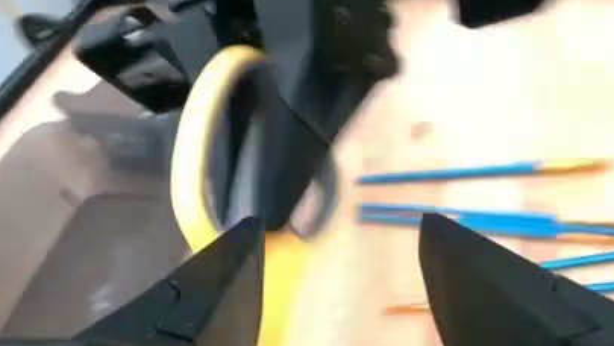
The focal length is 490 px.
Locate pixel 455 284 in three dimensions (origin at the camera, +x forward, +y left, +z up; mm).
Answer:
(88, -26, -19)

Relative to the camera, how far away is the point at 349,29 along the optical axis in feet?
0.520

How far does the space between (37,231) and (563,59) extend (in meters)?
0.451

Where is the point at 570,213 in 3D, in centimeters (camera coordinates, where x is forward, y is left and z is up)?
(32.2, -17.0, -2.6)

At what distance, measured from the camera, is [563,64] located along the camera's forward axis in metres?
0.408

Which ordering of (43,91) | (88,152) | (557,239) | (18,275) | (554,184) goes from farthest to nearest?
1. (43,91)
2. (88,152)
3. (18,275)
4. (554,184)
5. (557,239)

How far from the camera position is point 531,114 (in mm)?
381

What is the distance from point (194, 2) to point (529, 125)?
0.949 ft

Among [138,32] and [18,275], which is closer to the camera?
[138,32]

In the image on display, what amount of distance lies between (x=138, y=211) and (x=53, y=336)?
0.109 metres

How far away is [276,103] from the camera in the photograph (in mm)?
145

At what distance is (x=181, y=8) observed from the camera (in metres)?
0.180

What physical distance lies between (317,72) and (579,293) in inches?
3.97

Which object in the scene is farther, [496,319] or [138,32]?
[138,32]

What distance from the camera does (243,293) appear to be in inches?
3.25

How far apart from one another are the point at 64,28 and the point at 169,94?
1.601 feet

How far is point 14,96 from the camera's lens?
55.8 cm

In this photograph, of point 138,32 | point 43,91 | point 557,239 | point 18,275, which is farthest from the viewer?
point 43,91

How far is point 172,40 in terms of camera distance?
6.95 inches

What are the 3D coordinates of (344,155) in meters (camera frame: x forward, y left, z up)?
(0.397, -0.030, 0.014)

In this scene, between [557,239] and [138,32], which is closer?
[138,32]

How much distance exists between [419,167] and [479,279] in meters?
0.300

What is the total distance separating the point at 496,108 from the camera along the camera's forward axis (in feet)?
1.291
